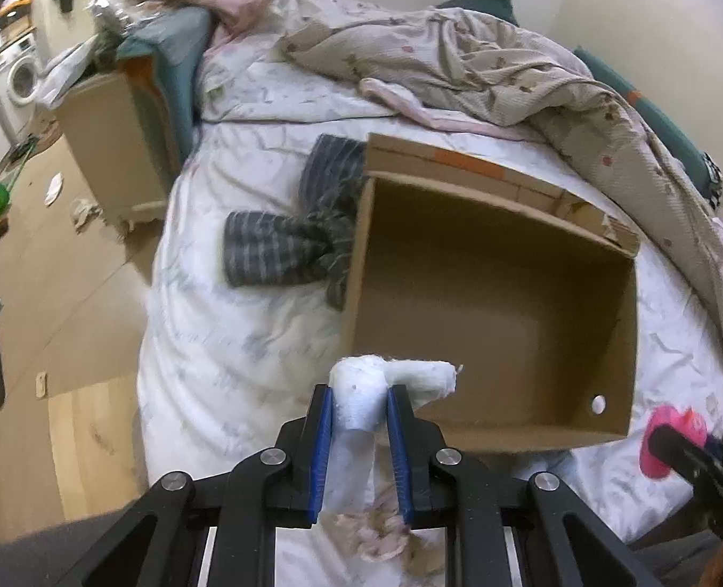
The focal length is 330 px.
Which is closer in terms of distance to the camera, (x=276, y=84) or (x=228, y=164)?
(x=228, y=164)

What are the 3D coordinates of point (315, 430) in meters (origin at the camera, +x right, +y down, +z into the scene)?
(-0.013, 0.040, 0.089)

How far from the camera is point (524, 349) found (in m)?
0.32

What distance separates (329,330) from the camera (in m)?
0.32

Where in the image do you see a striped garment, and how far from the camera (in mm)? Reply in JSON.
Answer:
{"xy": [283, 249], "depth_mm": 338}

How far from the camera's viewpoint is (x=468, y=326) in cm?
32.1

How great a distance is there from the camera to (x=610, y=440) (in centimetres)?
21.3

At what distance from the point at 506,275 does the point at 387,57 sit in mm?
550

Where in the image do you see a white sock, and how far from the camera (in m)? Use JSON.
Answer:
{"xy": [389, 379], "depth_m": 0.122}

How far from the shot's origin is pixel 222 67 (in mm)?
420

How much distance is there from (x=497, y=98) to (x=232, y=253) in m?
0.63

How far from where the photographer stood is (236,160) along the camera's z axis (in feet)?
1.46

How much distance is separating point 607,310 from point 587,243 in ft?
0.30

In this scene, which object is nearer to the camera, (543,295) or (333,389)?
(333,389)

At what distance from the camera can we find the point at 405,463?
77 millimetres

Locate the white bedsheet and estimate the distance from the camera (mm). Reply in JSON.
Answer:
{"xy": [235, 350], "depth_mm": 296}

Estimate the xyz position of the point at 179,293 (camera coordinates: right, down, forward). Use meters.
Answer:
(-0.198, -0.002, 0.318)

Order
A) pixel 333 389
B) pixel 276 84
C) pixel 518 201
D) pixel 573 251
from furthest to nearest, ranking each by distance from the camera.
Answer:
pixel 276 84
pixel 518 201
pixel 573 251
pixel 333 389

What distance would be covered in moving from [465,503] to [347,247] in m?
0.29

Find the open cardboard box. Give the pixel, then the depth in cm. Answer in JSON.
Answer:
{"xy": [490, 291], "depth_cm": 33.2}

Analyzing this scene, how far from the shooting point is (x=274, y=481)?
7.0cm
